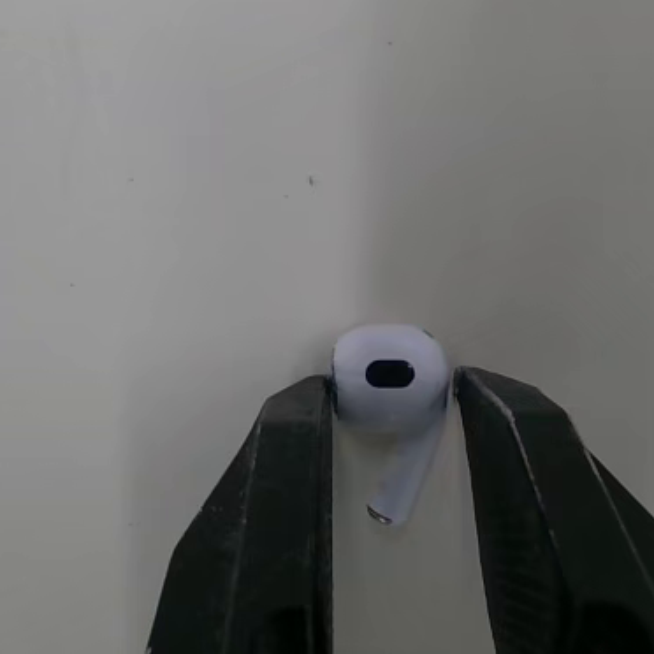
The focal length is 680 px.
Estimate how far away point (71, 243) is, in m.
0.096
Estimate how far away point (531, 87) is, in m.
0.093
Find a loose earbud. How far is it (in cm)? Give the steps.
Position in the image: (389, 377)
Edges: (391, 326), (391, 524)
Apparent size = 524 - 326 = 198 px
True size ≈ 3.0 cm
Distance from the camera = focal length × true size / apparent size = 680 × 3.0 / 198 = 10.3 cm
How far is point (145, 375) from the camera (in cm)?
10.0
